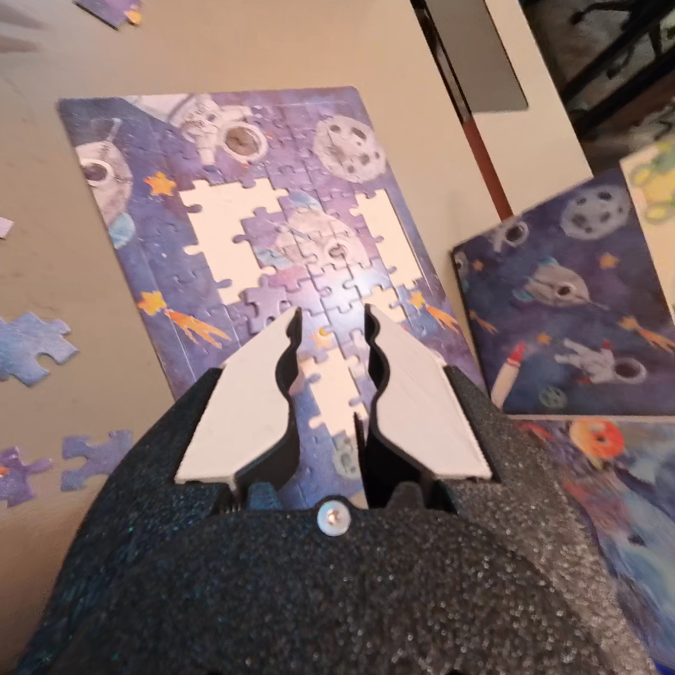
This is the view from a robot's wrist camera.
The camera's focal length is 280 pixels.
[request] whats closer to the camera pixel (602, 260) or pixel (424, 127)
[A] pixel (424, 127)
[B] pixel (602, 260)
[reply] B
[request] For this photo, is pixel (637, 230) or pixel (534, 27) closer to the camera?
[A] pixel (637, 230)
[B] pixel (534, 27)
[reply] A
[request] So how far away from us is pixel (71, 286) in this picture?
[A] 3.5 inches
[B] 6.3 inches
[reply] B
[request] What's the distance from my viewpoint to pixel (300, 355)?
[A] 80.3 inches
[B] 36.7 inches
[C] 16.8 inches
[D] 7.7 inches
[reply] D
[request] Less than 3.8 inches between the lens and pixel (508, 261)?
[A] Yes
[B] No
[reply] B
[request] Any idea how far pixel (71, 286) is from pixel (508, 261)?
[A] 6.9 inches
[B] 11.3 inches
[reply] B
